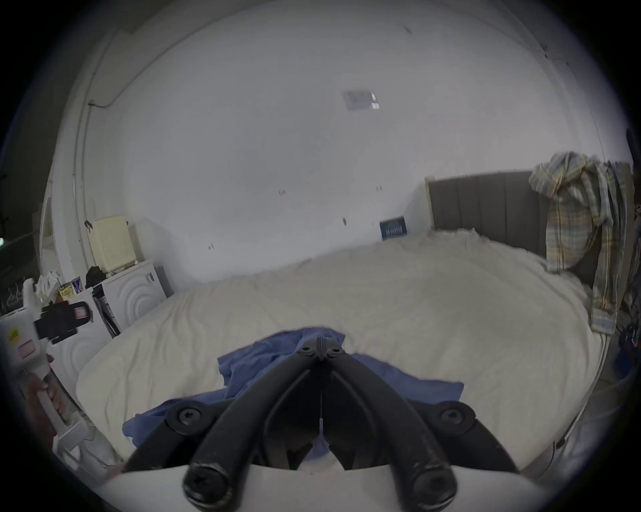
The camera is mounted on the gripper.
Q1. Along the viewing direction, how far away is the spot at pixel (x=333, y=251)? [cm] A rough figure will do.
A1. 123 centimeters

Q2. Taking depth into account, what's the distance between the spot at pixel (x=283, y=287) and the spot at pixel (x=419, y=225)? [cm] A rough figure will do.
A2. 97 centimeters

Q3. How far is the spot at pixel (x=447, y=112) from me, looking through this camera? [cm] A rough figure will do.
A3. 92 centimeters

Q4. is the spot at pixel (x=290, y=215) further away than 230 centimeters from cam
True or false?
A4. False

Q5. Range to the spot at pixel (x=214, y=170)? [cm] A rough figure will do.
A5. 111 centimeters

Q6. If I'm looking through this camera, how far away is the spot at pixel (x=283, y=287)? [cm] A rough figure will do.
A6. 82 centimeters

